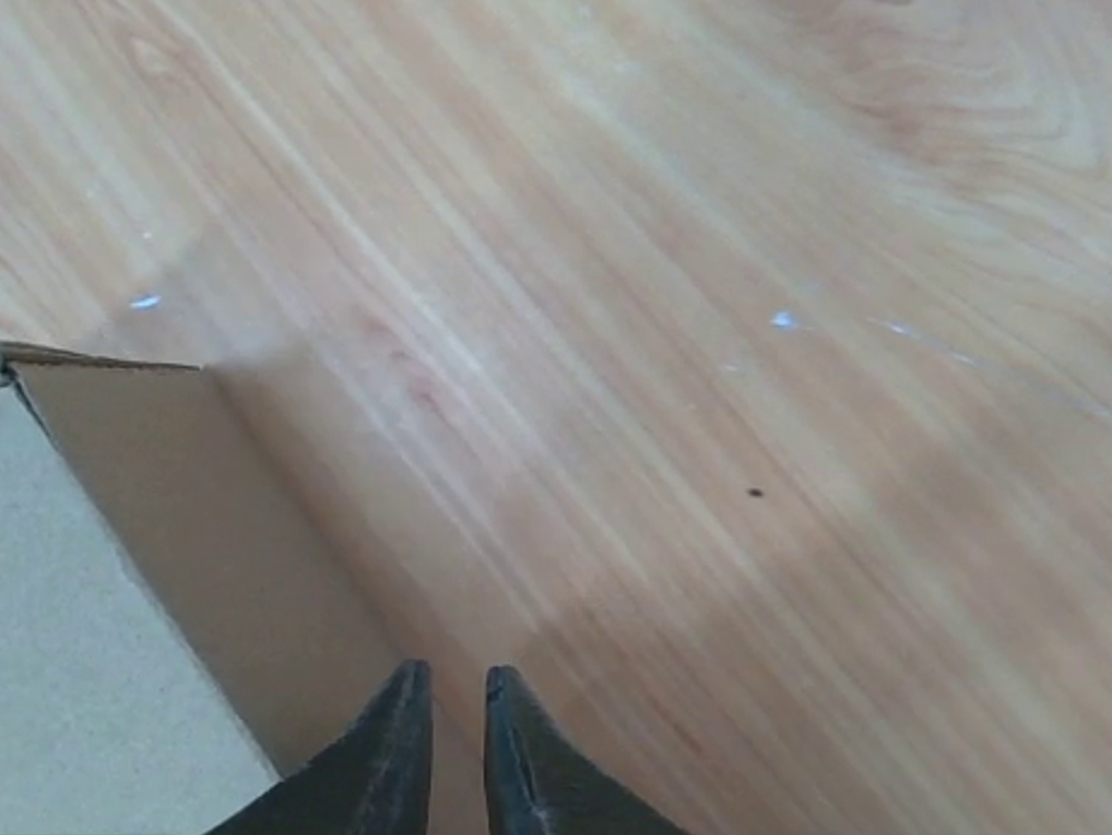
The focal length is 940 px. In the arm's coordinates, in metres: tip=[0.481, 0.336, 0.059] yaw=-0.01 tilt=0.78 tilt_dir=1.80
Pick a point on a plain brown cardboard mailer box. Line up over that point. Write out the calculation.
Plain brown cardboard mailer box: at (66, 619)
Going straight down, the gripper lands at: (475, 635)
Offset right in the image ≈ -0.046 m
Offset up in the image ≈ 0.013 m
Image right, in the arm's axes = (cos(yaw), sin(yaw)) = (cos(-0.01), sin(-0.01)) = (1.000, -0.010)
Image up, in the arm's axes = (-sin(yaw), cos(yaw)) = (0.010, 1.000)
Move = offset right · image right + offset up · image up = -0.046 · (1.000, -0.010) + 0.013 · (0.010, 1.000) = (-0.046, 0.013) m
Goal = tip + move = (0.481, 0.336) + (-0.046, 0.013) = (0.435, 0.349) m
Distance to move = √((-0.046)² + 0.013²) = 0.048 m
Lined up before the move (within 0.02 m)? 0.048 ≥ 0.02, so no
